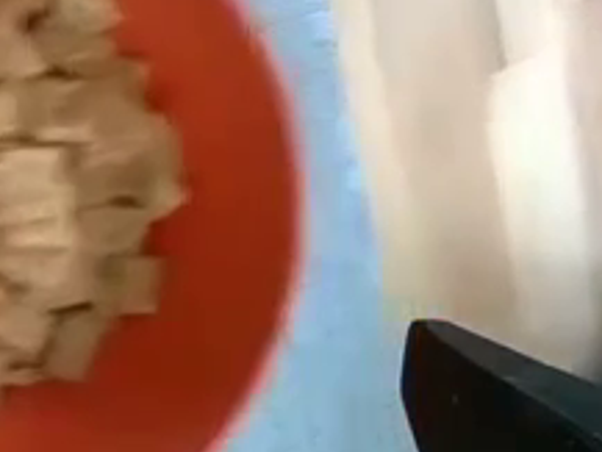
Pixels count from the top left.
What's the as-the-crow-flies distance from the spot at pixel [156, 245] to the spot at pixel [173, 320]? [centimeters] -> 2.2 centimeters
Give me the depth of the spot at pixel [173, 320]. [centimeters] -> 24.4 centimeters
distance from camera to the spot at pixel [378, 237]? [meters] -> 0.341 meters
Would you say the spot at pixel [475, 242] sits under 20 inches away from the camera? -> Yes
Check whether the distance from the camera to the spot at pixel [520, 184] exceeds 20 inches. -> No
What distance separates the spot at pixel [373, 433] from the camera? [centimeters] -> 35.2 centimeters
